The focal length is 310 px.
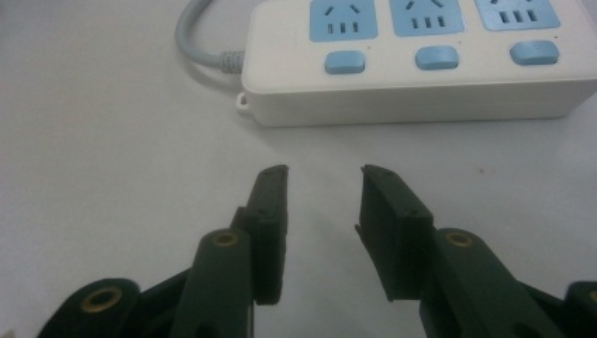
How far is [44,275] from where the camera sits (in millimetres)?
144

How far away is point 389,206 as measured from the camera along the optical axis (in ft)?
0.251

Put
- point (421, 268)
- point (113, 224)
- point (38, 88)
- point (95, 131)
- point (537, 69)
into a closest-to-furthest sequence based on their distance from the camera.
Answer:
point (421, 268) → point (537, 69) → point (113, 224) → point (95, 131) → point (38, 88)

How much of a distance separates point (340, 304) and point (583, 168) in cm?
12.9

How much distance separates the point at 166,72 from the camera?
0.197m

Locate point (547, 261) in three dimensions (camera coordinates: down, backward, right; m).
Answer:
(0.038, -0.125, 0.102)

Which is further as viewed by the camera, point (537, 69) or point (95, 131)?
point (95, 131)

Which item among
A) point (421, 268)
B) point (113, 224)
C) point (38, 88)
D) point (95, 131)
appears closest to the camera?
point (421, 268)

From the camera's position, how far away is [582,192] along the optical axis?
136 millimetres

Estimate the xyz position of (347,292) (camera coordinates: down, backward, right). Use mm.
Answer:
(52, -128, 21)

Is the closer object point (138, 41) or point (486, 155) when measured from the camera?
point (486, 155)

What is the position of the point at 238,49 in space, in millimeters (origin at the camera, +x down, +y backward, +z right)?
(-77, -199, -39)

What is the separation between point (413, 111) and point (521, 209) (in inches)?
2.54

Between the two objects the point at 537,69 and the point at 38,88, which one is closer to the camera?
the point at 537,69

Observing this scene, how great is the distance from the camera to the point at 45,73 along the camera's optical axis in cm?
20.8

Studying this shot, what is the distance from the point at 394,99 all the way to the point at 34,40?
10.30 inches

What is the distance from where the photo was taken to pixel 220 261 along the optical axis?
0.062 m

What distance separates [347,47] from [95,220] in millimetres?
153

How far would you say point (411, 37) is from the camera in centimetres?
14.7

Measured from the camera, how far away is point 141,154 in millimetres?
170

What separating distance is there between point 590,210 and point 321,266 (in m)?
0.119

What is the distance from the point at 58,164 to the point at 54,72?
0.078 meters

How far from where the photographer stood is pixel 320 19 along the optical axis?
16.0 cm
